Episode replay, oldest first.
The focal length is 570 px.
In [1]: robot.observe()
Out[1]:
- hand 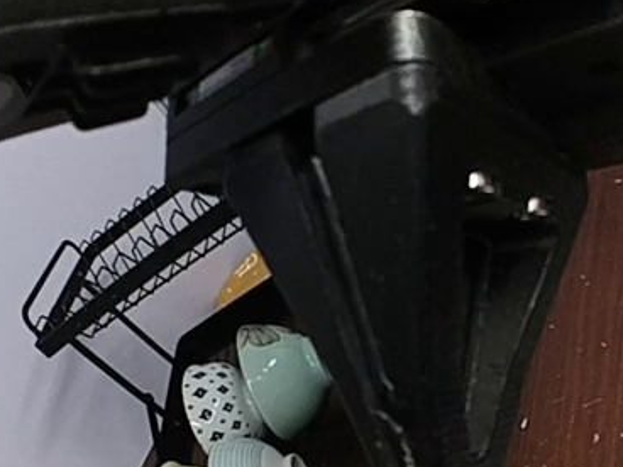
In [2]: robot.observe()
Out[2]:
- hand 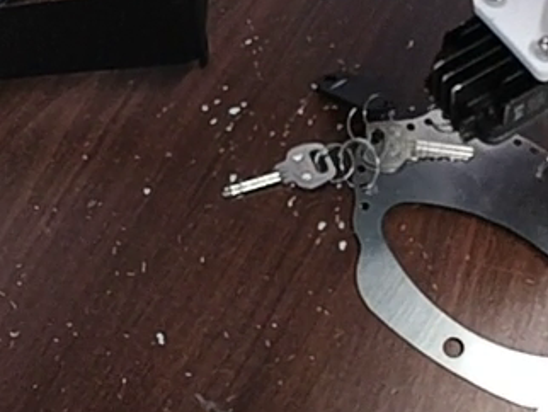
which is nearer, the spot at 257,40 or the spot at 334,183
The spot at 334,183
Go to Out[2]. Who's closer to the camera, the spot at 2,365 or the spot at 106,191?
The spot at 2,365
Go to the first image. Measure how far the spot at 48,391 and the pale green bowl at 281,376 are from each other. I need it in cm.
Approximately 35 centimeters
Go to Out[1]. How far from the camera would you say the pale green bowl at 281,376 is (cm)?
Approximately 49 centimeters
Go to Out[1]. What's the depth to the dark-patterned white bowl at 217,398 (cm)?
Approximately 51 centimeters
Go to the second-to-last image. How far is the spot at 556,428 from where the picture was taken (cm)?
Approximately 39 centimeters
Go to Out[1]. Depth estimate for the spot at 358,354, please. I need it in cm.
Approximately 9 centimeters
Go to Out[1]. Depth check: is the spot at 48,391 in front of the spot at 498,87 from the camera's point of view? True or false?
False
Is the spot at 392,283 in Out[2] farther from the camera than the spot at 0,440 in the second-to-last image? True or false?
False
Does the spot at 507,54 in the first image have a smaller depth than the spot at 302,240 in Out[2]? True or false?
True
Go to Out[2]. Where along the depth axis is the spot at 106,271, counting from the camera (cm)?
Approximately 25 centimeters
